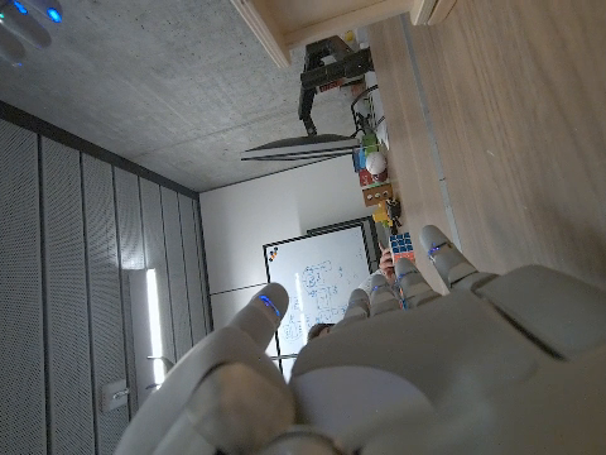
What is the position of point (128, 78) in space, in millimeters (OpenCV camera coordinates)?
(-810, -635, 1409)

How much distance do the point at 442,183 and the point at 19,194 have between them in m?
1.831

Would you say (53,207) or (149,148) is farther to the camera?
(149,148)

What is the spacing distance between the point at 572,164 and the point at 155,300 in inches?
81.38

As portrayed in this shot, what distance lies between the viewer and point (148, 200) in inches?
84.15

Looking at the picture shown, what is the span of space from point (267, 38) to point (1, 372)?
168.5 cm

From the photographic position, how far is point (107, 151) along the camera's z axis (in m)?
1.906

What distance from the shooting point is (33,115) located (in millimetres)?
1531

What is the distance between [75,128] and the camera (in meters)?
1.663

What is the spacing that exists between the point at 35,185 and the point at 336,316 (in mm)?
1794

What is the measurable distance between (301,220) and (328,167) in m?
0.489

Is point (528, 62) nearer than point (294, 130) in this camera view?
Yes

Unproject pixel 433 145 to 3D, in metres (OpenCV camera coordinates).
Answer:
(0.135, -0.077, 0.282)

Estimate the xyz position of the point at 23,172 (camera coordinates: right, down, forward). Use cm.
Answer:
(-131.4, -23.4, 144.2)

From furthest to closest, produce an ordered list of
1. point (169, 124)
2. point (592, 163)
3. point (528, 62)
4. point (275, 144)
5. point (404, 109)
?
1. point (169, 124)
2. point (275, 144)
3. point (404, 109)
4. point (528, 62)
5. point (592, 163)

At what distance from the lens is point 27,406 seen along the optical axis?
4.064 feet

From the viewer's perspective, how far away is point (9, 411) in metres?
1.183

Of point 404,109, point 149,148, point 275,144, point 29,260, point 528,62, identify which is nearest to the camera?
point 528,62

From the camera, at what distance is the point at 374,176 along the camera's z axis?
102.3 centimetres

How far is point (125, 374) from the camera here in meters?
1.669

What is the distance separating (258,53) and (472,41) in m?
1.407

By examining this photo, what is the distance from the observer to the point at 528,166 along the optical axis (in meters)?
0.132

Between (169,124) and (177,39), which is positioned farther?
(169,124)
